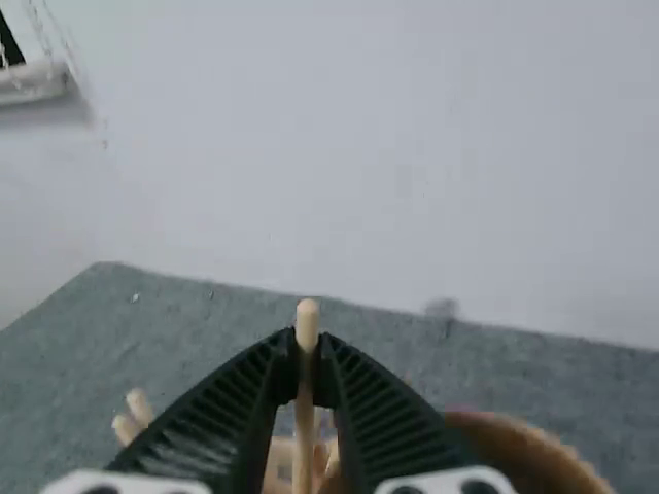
Q: Compute the depth of the spot at <65, 142> in camera coordinates.
A: 20.6 inches.
Q: Looking at this photo, what's the depth of the spot at <376, 96>?
A: I'd say 13.1 inches.
Q: Given the spot at <496, 259> and the spot at <507, 71>, return the one farther from the camera.
A: My answer is the spot at <496, 259>.
Q: Please report the distance between the lens and the spot at <414, 48>.
A: Somewhere near 11.9 inches.
Q: how much further back is the spot at <435, 172> compared to the spot at <216, 433>
A: By about 10.3 inches.
